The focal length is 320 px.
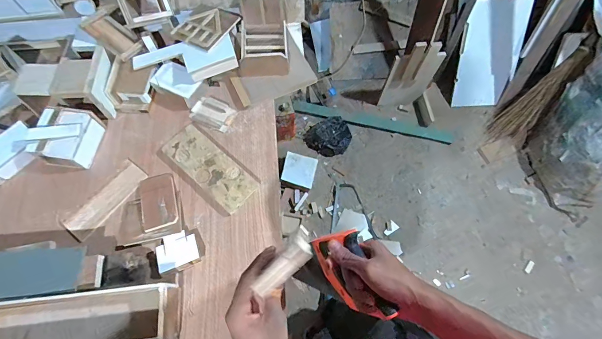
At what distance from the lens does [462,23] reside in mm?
1612

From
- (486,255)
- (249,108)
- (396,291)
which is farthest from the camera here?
(486,255)

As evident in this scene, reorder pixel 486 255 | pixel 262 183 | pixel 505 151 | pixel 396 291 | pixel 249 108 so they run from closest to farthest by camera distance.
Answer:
pixel 396 291 → pixel 262 183 → pixel 249 108 → pixel 486 255 → pixel 505 151

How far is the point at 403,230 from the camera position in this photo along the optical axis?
4.822 feet

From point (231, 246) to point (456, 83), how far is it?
1.571 metres

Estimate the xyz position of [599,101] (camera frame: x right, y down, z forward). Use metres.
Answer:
(1.204, -0.273, 1.303)

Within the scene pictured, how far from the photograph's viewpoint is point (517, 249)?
143.7cm

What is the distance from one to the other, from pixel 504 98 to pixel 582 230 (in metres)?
0.734

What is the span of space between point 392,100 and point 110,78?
4.297ft

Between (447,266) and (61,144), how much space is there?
1437mm

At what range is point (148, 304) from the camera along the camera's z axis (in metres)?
0.628

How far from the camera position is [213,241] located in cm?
69.9

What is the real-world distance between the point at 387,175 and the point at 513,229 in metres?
0.604

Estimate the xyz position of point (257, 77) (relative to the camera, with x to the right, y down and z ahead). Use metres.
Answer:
(-0.117, -0.245, 0.865)

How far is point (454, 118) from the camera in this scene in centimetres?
172.1

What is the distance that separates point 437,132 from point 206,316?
4.798 feet

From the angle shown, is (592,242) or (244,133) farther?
(592,242)

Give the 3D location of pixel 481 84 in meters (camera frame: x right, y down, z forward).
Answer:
(0.970, -0.456, 1.732)

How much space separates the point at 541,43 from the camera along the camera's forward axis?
1.563 meters

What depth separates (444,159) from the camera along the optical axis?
162.7cm

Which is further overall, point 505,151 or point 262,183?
point 505,151

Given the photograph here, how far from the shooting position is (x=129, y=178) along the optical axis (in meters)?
0.758

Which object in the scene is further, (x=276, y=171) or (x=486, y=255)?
(x=486, y=255)
